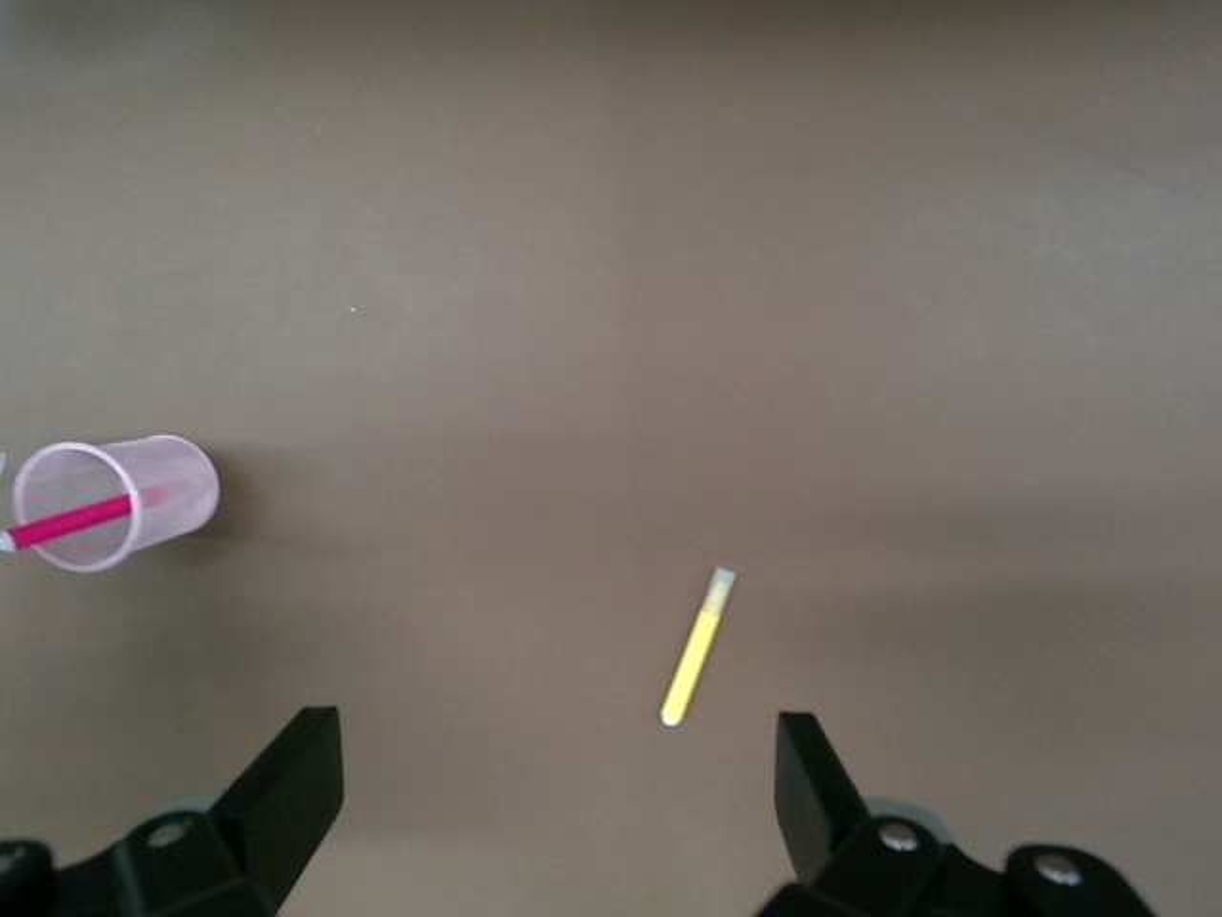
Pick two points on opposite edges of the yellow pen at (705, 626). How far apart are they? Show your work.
Real span ≈ 13.3 cm
Edge pixels: (668, 725), (727, 569)
Span in the image = √((727 − 668)² + (725 − 569)²) = 167 px
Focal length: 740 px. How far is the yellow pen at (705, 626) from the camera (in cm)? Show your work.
Distance from the camera = focal length × real span ÷ span in the image = 740 × 13.3 ÷ 167 = 58.9 cm
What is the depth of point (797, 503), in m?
0.557
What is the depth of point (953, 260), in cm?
52.8
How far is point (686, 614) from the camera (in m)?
0.574
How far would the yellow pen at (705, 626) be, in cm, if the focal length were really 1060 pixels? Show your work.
Distance from the camera = focal length × real span ÷ span in the image = 1060 × 13.3 ÷ 167 = 84.4 cm
